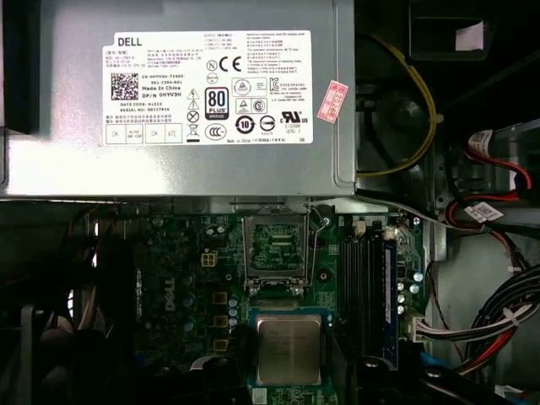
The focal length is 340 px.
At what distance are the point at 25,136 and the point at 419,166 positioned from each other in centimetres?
26.6

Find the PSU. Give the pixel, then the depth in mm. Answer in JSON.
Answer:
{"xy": [178, 101], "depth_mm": 123}

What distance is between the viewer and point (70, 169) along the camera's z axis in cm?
12.3

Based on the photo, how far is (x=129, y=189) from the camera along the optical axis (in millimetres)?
123

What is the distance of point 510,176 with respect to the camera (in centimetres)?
26.9

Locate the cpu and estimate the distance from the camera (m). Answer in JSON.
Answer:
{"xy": [289, 348], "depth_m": 0.150}

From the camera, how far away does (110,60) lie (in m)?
0.123

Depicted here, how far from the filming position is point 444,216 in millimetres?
245

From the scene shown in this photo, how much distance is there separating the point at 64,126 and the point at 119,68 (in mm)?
29

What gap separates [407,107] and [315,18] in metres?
0.183

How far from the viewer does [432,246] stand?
10.74 inches

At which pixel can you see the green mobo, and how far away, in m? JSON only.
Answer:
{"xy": [185, 278], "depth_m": 0.260}

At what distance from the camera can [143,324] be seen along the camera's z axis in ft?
0.859

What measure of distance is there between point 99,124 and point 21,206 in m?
0.074

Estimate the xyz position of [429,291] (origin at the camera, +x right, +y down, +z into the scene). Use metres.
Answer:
(0.133, 0.070, 0.274)

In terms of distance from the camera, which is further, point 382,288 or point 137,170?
point 382,288

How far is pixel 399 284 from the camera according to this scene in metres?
0.253

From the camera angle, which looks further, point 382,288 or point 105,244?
point 382,288

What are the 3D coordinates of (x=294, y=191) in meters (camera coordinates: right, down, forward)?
(0.010, -0.006, 0.124)

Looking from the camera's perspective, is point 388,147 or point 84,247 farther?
point 388,147
